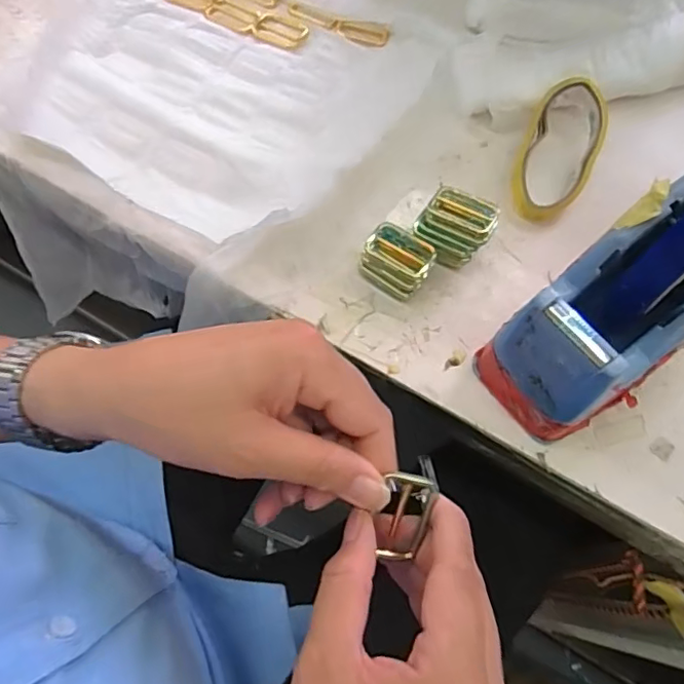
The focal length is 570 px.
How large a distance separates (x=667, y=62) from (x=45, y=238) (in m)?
0.537

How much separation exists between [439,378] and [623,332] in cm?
11.1

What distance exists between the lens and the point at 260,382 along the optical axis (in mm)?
243

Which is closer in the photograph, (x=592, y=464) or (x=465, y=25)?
(x=592, y=464)

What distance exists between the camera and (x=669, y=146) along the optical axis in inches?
17.45

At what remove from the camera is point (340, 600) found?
0.784 feet

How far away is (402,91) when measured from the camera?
0.439m

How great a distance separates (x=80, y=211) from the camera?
0.426m

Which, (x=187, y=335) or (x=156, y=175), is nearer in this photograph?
(x=187, y=335)

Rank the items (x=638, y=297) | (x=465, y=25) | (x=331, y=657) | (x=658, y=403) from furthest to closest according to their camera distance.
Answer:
(x=465, y=25)
(x=658, y=403)
(x=638, y=297)
(x=331, y=657)

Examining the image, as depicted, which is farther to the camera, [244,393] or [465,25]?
[465,25]

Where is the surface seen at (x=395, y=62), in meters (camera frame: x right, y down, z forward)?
(0.043, -0.222, 0.454)

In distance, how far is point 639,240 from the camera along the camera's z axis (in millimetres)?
316

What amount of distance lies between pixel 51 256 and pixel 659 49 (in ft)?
1.756

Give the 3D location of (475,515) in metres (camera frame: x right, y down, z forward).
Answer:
(0.112, 0.146, 0.481)

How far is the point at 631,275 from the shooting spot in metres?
0.319

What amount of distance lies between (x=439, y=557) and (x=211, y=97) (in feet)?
1.240

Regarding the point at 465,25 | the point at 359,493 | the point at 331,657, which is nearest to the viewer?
the point at 331,657

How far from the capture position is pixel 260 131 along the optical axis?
1.431 feet

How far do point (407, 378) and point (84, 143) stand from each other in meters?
0.296

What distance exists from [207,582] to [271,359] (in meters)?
0.218

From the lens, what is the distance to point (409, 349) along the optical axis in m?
0.378

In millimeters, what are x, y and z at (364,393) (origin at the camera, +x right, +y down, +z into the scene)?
(10, 24, 260)
